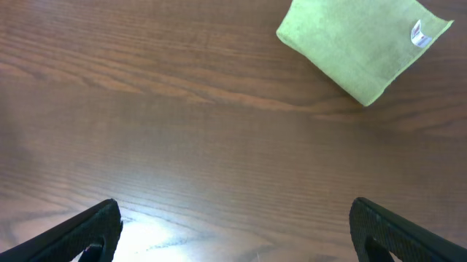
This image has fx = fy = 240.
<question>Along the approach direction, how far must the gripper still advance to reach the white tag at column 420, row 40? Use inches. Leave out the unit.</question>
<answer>11.5</answer>
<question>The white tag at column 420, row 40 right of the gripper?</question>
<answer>Yes</answer>
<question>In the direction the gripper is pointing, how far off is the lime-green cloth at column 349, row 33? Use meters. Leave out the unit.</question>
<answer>0.293</answer>
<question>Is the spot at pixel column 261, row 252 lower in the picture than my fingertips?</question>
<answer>Yes</answer>
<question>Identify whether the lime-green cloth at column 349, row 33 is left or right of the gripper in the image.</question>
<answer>right</answer>
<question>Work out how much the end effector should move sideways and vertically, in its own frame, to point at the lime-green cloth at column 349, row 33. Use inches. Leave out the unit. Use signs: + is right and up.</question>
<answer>[6.6, 2.2]</answer>
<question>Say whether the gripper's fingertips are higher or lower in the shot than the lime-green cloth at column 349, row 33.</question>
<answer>Lower</answer>
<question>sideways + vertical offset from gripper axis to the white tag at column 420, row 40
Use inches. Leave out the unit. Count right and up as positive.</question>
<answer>[10.7, 1.9]</answer>
